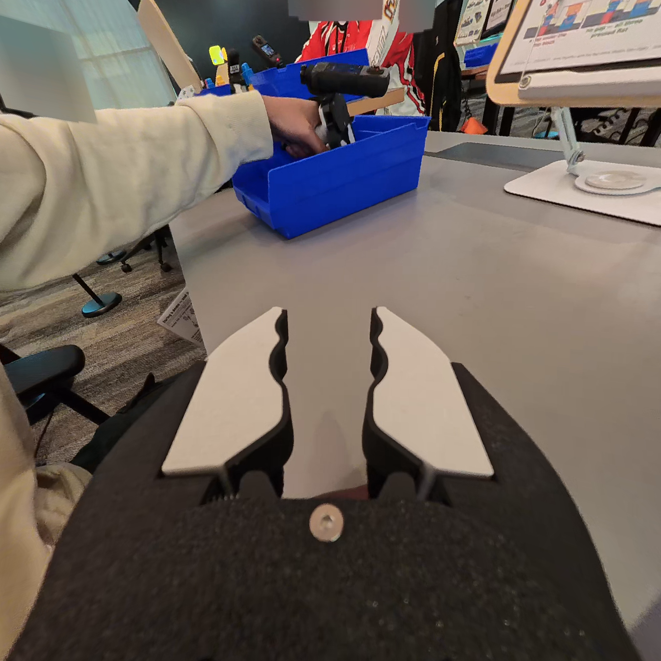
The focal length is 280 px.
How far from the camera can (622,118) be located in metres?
1.893

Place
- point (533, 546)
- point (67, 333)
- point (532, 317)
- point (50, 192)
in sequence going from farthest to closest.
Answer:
point (67, 333), point (50, 192), point (532, 317), point (533, 546)

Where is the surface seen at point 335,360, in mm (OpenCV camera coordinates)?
(5, 27, 246)

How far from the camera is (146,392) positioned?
1.386 feet

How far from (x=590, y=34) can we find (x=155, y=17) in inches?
46.29

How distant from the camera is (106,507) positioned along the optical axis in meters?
0.054

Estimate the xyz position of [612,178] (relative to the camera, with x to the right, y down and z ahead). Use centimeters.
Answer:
(38.6, -20.8, 38.0)

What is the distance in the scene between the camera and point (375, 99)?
0.799 m

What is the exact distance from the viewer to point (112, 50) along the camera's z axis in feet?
11.119

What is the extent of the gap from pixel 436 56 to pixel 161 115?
1401 millimetres

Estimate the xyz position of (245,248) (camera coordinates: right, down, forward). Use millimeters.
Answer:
(-135, -131, 443)

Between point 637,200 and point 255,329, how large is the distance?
0.497m

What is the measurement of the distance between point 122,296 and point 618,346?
2.439 m

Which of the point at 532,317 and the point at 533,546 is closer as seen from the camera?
the point at 533,546

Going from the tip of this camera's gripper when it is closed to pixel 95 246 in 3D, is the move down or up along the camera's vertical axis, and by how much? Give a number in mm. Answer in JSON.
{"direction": "up", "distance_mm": 96}

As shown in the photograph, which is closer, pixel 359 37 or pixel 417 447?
pixel 417 447

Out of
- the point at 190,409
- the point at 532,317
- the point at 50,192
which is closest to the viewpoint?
the point at 190,409

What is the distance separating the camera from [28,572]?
20.3 cm

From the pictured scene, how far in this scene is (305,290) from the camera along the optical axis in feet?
1.085

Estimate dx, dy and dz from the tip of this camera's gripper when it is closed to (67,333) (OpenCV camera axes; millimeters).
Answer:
(-1640, 26, 1587)

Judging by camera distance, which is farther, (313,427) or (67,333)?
(67,333)

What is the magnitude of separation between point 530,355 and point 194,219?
636 mm

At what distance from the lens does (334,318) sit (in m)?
0.287

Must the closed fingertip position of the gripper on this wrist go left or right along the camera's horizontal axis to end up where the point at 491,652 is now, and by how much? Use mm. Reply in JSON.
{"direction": "right", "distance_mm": 22}

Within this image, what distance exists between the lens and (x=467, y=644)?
3.7 centimetres

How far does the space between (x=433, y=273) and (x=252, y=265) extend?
0.245 metres

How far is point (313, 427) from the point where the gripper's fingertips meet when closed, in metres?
0.101
